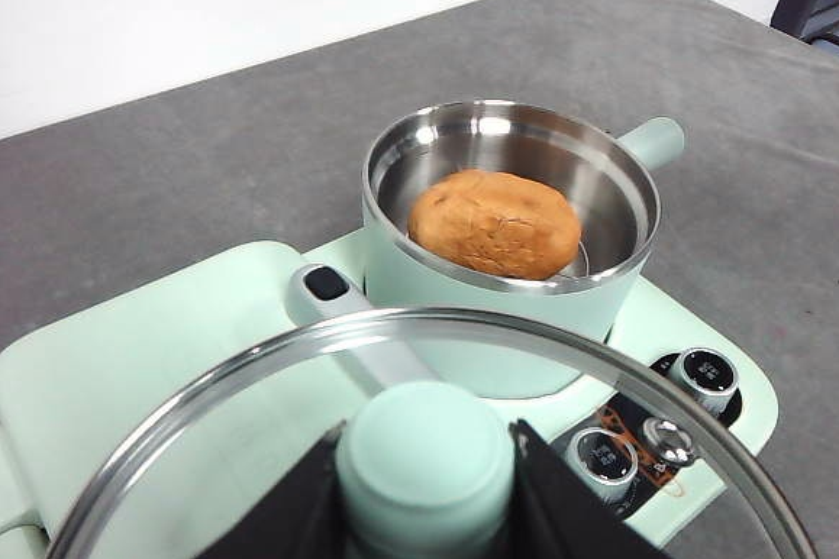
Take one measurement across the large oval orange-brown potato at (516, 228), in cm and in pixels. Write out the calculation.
Real size ≈ 9.0 cm
Endpoints: (414, 200), (579, 246)
Apparent size = √((579 − 414)² + (246 − 200)²) = 171 px
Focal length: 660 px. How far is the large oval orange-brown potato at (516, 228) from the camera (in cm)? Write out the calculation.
Distance from the camera = focal length × real size / apparent size = 660 × 9.0 / 171 = 34.7 cm
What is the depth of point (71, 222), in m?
0.50
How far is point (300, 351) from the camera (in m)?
0.19
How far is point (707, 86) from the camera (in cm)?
72.2
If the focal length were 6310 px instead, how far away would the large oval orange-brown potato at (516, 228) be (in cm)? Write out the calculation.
Distance from the camera = focal length × real size / apparent size = 6310 × 9.0 / 171 = 332.1 cm
